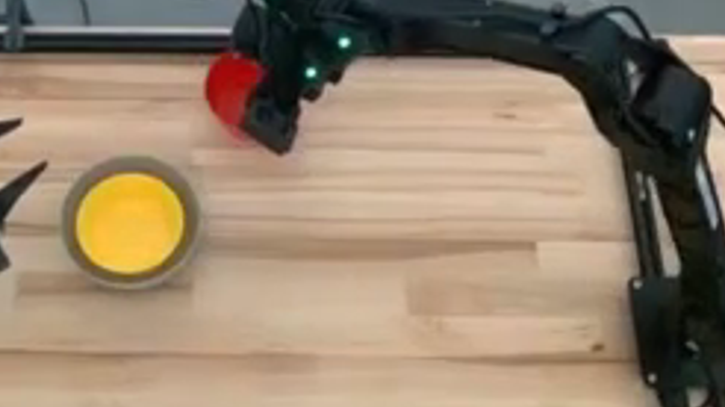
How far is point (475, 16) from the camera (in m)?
0.785
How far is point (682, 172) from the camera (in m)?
0.758
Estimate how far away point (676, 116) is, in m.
0.739
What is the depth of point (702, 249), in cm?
85.7
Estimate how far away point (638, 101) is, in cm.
75.9
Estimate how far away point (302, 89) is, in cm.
95.6
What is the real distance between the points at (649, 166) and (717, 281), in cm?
19.9
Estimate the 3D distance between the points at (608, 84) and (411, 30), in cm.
17.0
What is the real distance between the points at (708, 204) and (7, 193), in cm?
63.7
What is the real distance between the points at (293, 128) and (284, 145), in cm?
2.2
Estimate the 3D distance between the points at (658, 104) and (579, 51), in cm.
8.0
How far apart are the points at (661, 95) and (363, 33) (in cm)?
24.9
